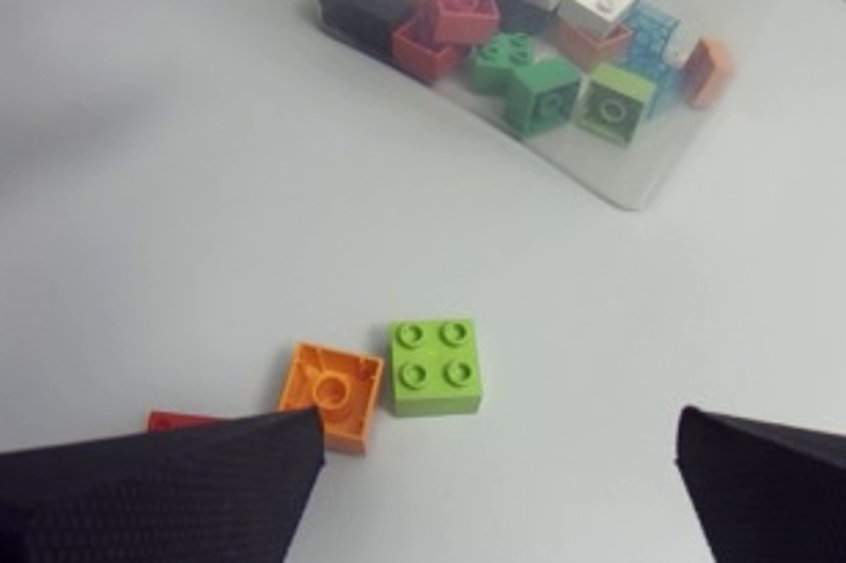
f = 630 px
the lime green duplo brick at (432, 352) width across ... 0.030 meters
